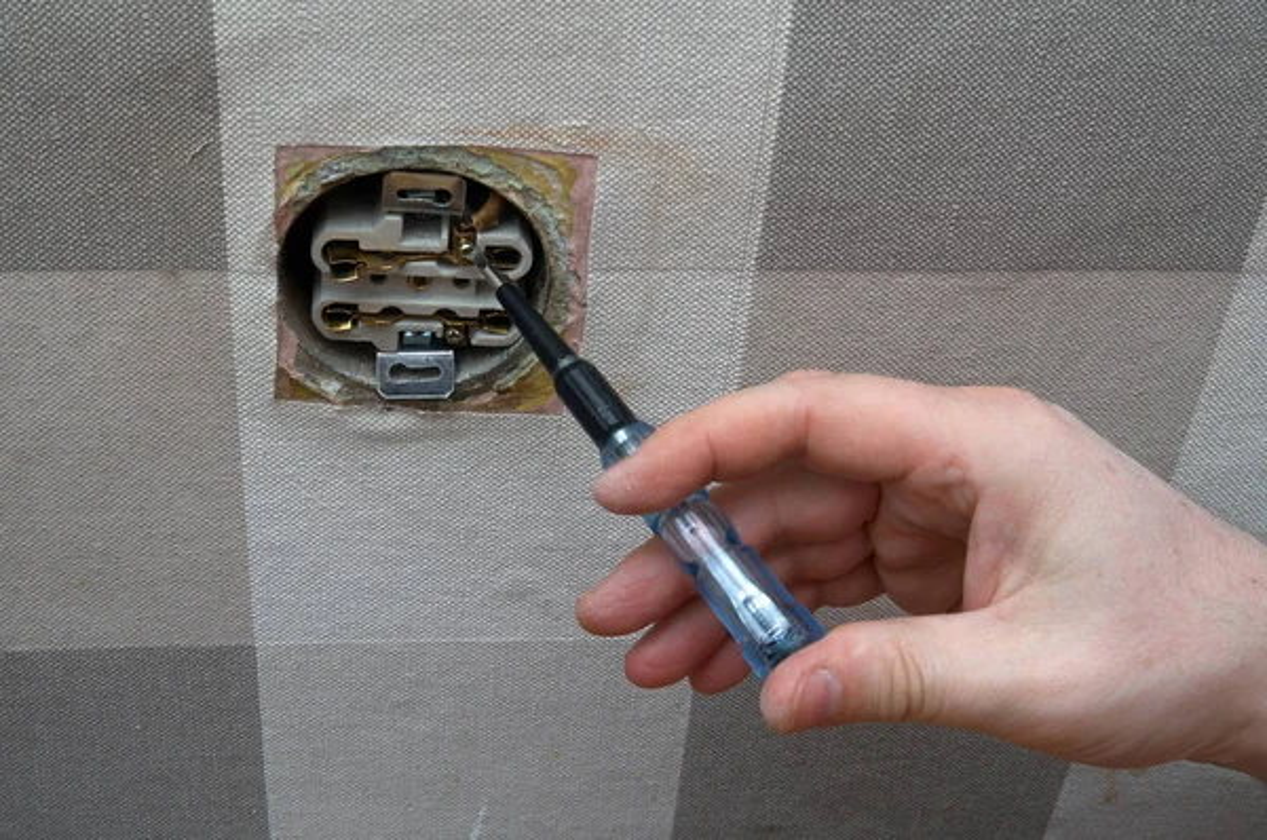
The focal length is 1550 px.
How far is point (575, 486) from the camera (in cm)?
44.1
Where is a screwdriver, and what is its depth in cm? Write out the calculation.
Position in the image: (681, 522)
Endpoints: (474, 252), (790, 653)
Apparent size = sqrt((790 - 474)^2 + (653 - 252)^2) = 511 px
Physical size ≈ 12.4 cm
Distance from the camera = focal length * physical size / apparent size = 1550 * 12.4 / 511 = 37.6 cm
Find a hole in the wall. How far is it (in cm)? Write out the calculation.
Position in the image: (425, 271)
Endpoints: (281, 309), (585, 224)
Apparent size = sqrt((585 - 281)^2 + (309 - 224)^2) = 316 px
Physical size ≈ 8.4 cm
Distance from the camera = focal length * physical size / apparent size = 1550 * 8.4 / 316 = 41.2 cm
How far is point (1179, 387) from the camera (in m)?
0.447
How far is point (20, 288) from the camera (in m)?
0.397
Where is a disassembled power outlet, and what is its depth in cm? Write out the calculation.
Position in the image: (417, 275)
Endpoints: (387, 397), (440, 174)
Apparent size = sqrt((440 - 387)^2 + (397 - 174)^2) = 229 px
Physical size ≈ 6.1 cm
Distance from the camera = focal length * physical size / apparent size = 1550 * 6.1 / 229 = 41.3 cm
